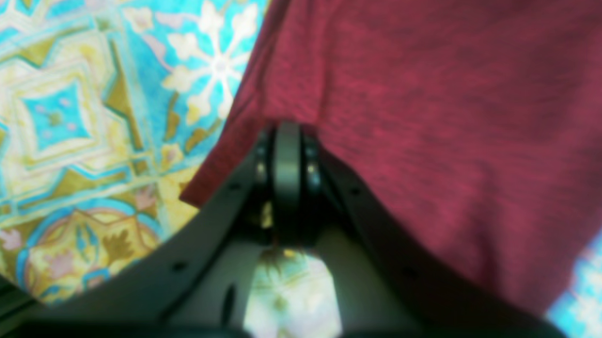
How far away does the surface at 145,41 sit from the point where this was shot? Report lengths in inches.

5.5 in

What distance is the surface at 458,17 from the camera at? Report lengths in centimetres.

13.7 cm

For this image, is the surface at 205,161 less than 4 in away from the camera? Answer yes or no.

No

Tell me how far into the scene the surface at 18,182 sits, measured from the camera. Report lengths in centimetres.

14.4 cm

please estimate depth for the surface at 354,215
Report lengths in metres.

0.073 m

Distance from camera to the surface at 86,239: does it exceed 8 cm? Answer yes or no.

Yes

